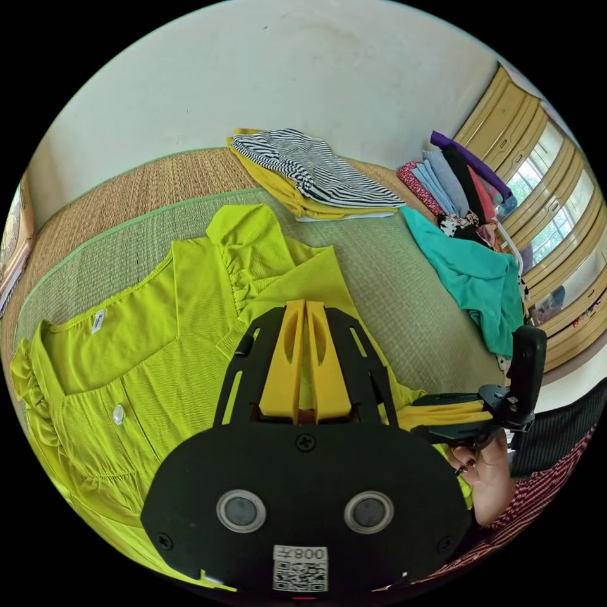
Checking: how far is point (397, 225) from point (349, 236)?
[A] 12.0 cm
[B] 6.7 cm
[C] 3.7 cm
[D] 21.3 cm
D
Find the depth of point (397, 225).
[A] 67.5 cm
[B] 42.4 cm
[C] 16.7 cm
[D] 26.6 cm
B
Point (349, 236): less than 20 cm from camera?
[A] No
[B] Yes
A
